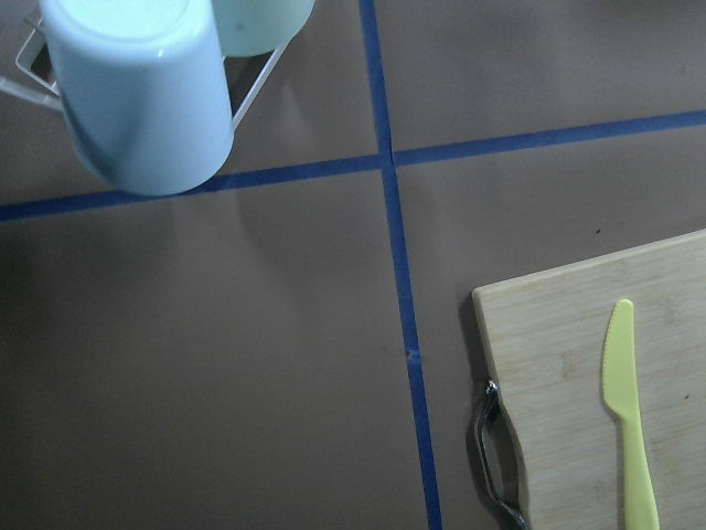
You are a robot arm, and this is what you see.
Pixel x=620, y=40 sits 340 mm from the camera.
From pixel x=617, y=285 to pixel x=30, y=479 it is 422 mm.
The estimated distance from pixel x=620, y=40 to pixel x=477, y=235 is 160 mm.
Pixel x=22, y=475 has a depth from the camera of 353 mm.
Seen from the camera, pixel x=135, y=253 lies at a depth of 342 mm.
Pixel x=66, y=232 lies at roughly 339 mm from the camera.
